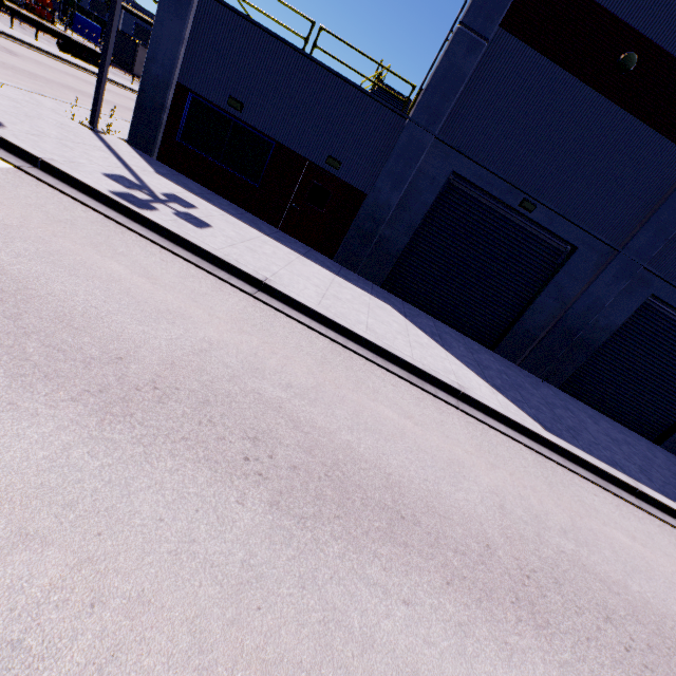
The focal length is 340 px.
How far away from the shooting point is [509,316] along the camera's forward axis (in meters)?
12.7

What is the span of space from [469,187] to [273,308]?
8432 mm

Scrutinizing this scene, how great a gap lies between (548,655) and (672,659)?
7.75ft

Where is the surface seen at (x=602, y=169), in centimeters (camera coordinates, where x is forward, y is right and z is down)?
(1032, 808, -514)

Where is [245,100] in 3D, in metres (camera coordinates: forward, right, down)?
(10.74, -2.94, -7.54)

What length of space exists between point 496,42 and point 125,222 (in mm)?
10918

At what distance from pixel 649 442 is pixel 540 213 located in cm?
1006

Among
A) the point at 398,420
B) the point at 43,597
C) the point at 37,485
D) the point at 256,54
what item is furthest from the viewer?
the point at 256,54

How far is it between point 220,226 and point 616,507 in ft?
37.0

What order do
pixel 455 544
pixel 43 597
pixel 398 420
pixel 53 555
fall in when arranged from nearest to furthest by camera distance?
pixel 43 597, pixel 53 555, pixel 455 544, pixel 398 420

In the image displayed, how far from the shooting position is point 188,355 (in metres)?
4.47

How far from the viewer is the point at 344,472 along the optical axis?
4105 millimetres

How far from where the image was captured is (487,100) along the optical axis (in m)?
10.0

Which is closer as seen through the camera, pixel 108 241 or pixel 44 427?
pixel 44 427

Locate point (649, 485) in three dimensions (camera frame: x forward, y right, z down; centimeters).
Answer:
(867, 798, 378)

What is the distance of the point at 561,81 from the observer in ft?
31.7

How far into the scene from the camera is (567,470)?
7562mm

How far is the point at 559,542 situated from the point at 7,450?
22.2 ft

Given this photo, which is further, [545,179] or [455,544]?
[545,179]

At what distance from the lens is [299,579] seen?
2826 mm

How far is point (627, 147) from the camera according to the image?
1004cm

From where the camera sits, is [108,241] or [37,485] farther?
[108,241]

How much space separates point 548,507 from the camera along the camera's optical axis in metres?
5.81
